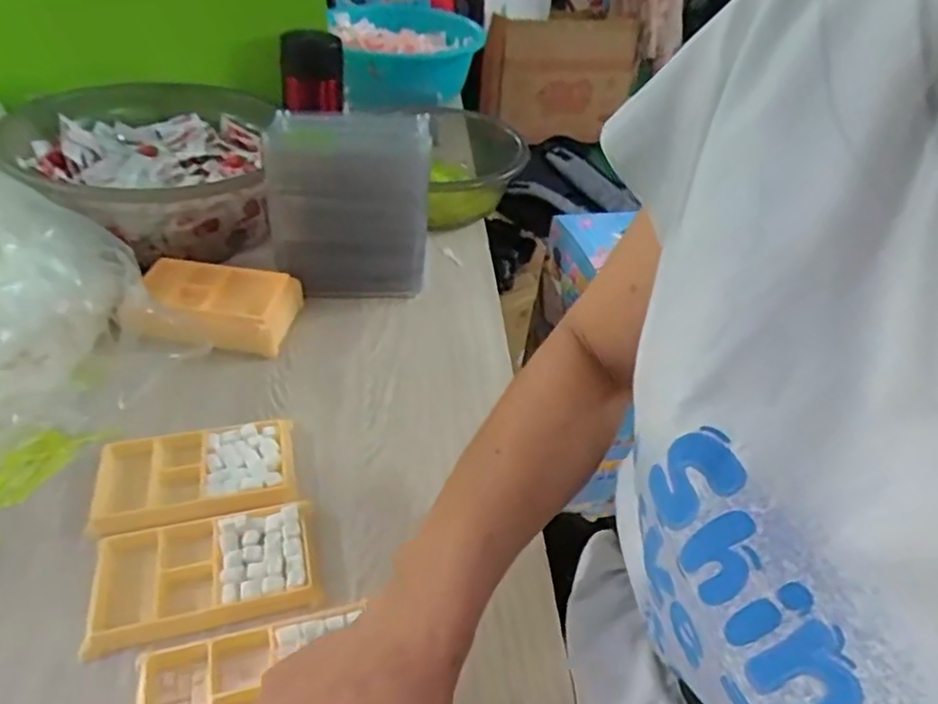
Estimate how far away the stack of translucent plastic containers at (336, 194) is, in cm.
63.0
